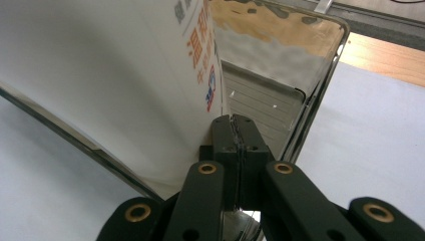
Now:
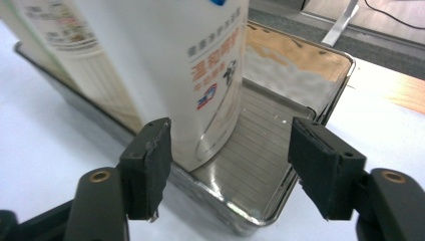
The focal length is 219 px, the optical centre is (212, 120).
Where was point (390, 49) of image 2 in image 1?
[375, 26]
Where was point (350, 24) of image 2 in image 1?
[334, 2]
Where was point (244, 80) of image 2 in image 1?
[222, 63]
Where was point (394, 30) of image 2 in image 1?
[378, 6]
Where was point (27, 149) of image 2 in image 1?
out of view
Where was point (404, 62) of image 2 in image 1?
[389, 38]
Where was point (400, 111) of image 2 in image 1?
[398, 86]
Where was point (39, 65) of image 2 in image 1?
out of view
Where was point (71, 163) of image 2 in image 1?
[20, 176]
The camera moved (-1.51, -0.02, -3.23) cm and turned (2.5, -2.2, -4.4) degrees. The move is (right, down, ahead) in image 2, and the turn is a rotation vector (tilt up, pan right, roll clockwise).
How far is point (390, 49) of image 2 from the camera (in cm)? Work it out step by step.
In image 1: (375, 26)
Lens distortion: small
With the camera's turn undone = (375, 26) rotated by (-2.5, 2.2, 4.4) degrees = (392, 48)
Shift in x = 392 - 390 = 2 px, too small to triangulate
Depth by eye ~ 119.1 cm
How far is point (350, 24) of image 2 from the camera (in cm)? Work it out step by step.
In image 1: (334, 2)
Lens distortion: small
With the camera's turn undone = (334, 2) rotated by (-2.5, 2.2, 4.4) degrees = (351, 21)
Shift in y = 21 - 24 = -3 px, too small to triangulate
Depth by eye ~ 132.4 cm
